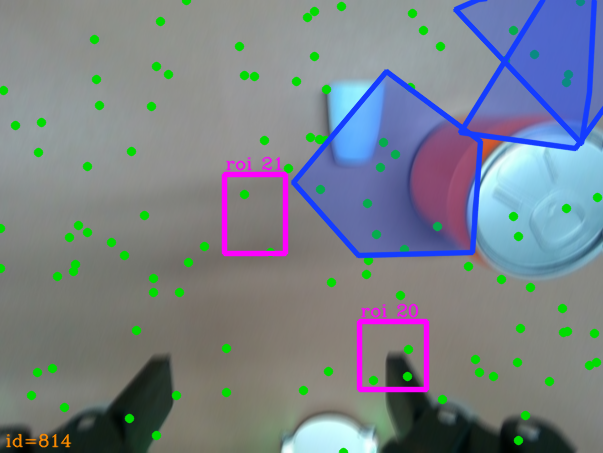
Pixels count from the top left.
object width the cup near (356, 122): 2.8 inches
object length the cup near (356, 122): 4.3 inches
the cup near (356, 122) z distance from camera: 19.5 inches
